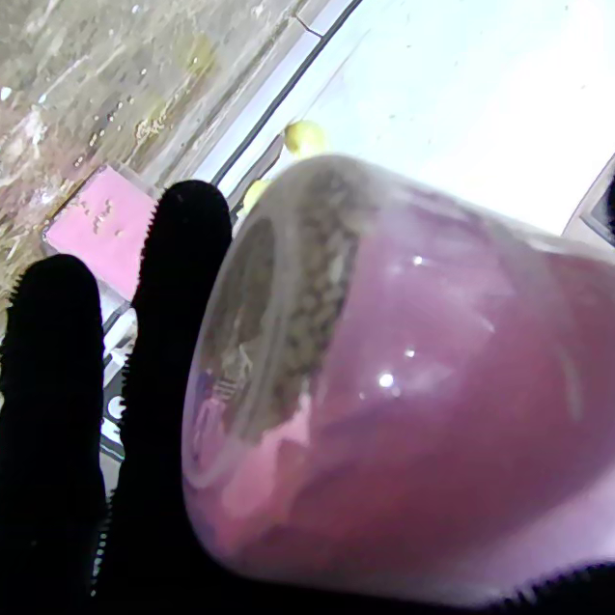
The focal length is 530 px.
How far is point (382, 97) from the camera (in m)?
0.541
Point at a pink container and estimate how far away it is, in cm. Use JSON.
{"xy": [435, 448], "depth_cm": 7.2}
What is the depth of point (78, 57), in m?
0.177
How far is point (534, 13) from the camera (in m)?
0.564
